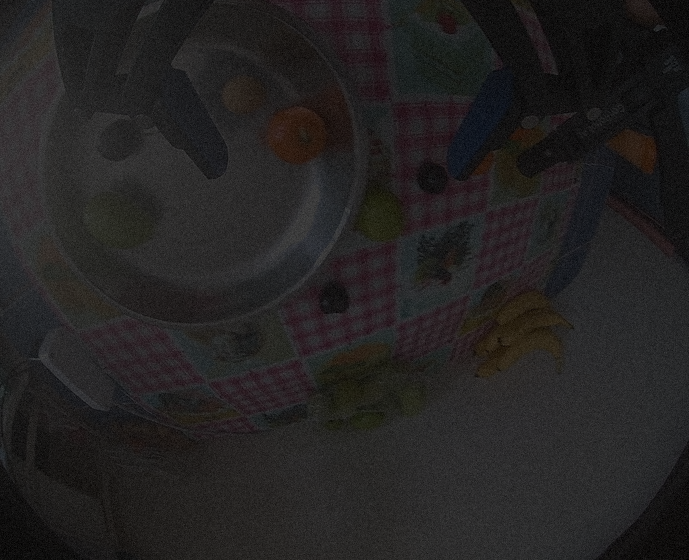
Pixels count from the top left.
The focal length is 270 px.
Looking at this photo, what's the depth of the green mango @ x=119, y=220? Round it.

about 13 centimeters

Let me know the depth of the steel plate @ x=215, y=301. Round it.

about 20 centimeters

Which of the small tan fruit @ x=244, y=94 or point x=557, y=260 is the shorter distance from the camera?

the small tan fruit @ x=244, y=94

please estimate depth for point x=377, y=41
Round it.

about 14 centimeters

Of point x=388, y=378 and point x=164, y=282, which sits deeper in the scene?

point x=388, y=378

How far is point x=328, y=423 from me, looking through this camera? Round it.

about 36 centimeters

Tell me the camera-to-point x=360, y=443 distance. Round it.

about 37 centimeters

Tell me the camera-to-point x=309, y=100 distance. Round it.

about 15 centimeters

